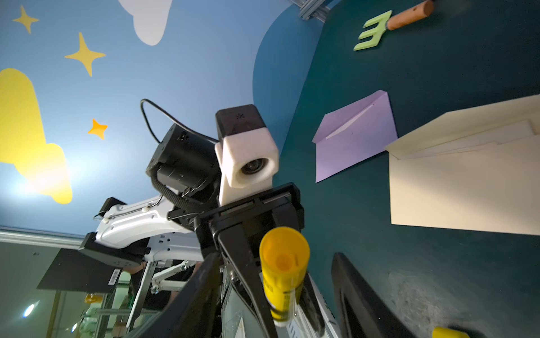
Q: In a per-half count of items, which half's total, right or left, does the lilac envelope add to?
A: right
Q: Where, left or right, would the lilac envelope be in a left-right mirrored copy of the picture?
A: left
